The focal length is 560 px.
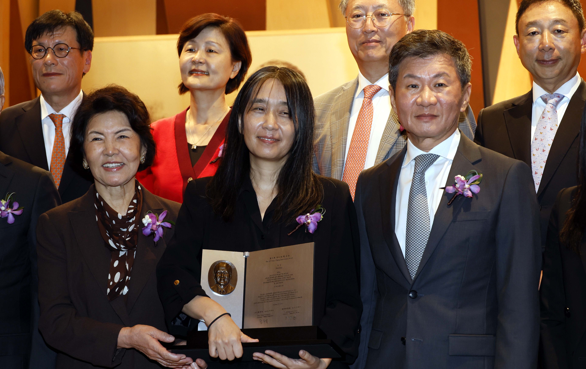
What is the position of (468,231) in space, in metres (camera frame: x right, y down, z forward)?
(0.67, 0.18, 2.13)

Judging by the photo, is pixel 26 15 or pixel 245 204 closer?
pixel 245 204

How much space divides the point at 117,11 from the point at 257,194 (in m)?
3.63

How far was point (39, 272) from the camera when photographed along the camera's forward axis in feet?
8.07

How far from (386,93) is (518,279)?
1504 millimetres

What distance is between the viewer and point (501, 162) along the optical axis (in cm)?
220

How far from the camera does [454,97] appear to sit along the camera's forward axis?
2.32m

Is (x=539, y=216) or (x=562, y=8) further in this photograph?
(x=562, y=8)

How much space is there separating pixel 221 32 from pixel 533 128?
191cm

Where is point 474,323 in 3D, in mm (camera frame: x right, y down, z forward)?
(673, 515, 2074)

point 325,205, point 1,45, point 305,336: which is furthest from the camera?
point 1,45

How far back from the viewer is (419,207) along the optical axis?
2.24 metres

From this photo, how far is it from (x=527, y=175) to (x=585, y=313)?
58 cm

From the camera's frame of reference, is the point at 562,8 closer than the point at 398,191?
No

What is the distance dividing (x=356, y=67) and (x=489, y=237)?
10.1ft

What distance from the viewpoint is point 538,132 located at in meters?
2.93

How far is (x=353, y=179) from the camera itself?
9.75 feet

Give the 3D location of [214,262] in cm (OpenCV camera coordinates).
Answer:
(-31, 31, 220)

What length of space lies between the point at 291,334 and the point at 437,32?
142 centimetres

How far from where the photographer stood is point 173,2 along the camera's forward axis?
5.15 metres

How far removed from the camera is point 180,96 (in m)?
5.16

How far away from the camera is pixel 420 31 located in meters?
2.46

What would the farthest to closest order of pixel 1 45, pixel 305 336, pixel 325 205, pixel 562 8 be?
pixel 1 45 > pixel 562 8 > pixel 325 205 > pixel 305 336
